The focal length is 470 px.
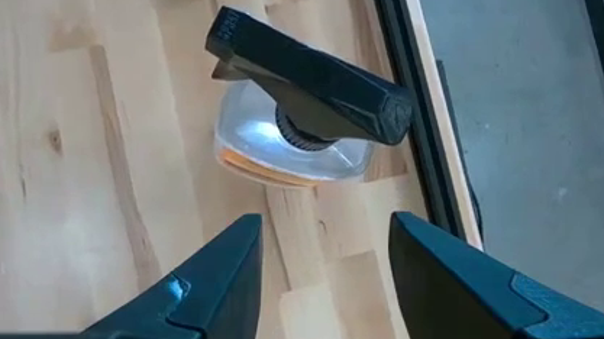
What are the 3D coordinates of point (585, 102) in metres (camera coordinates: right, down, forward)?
(0.871, -0.207, 1.458)

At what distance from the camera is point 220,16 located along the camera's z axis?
0.161m

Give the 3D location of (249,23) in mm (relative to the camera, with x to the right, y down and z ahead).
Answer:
(-18, -50, 161)

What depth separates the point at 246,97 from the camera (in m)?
0.232

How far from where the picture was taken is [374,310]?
387mm

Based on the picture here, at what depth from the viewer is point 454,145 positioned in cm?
40.8

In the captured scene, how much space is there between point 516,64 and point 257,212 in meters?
1.289

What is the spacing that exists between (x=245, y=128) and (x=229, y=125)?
0.035ft

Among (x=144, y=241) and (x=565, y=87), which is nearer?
(x=144, y=241)

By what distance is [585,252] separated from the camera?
140.7 centimetres

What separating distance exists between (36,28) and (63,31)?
1.9 centimetres

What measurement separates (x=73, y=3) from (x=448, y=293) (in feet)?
1.251

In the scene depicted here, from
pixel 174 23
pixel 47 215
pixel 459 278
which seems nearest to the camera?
pixel 459 278

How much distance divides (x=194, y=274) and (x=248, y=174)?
25.8cm

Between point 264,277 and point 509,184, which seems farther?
point 509,184

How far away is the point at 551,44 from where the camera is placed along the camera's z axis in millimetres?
1451

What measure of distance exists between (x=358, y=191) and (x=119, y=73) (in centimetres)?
21.3

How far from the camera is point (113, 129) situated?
0.360 metres

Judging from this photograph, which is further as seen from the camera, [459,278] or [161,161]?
[161,161]

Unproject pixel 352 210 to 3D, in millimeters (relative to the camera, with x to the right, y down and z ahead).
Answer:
(41, 34, 391)

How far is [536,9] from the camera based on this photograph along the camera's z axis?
4.771 ft

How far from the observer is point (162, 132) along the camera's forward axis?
367 millimetres

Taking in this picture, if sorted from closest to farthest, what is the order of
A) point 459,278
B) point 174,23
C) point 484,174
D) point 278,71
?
point 459,278, point 278,71, point 174,23, point 484,174
